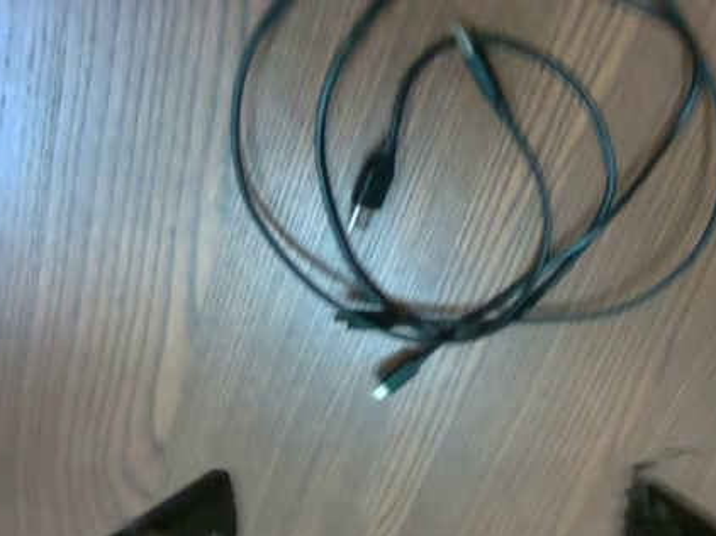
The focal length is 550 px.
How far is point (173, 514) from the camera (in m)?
0.074
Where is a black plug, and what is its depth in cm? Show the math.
Location: (379, 167)
Edges: (358, 226), (386, 147)
Apparent span = sqrt((386 - 358)^2 + (226 - 147)^2) = 84 px
Real span ≈ 4.3 cm
Distance from the camera = focal length * real span / apparent span = 550 * 4.3 / 84 = 28.2 cm
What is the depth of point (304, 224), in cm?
29.1
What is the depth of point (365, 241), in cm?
29.9
